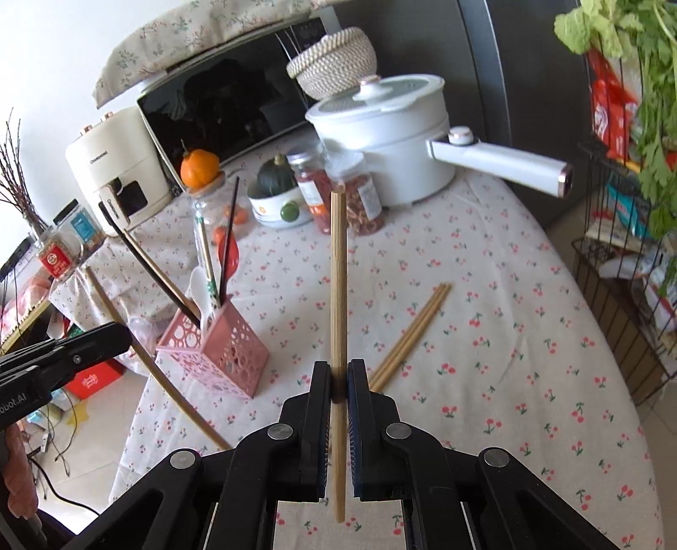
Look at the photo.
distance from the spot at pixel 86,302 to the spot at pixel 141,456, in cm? 60.1 centimeters
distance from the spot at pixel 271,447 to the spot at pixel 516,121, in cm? 69.5 centimeters
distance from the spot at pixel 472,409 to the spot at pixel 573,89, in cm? 85.1 centimeters
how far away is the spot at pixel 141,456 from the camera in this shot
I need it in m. 0.305 meters
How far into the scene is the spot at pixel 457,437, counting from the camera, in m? 0.235 meters
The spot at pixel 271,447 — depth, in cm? 6.9 centimeters
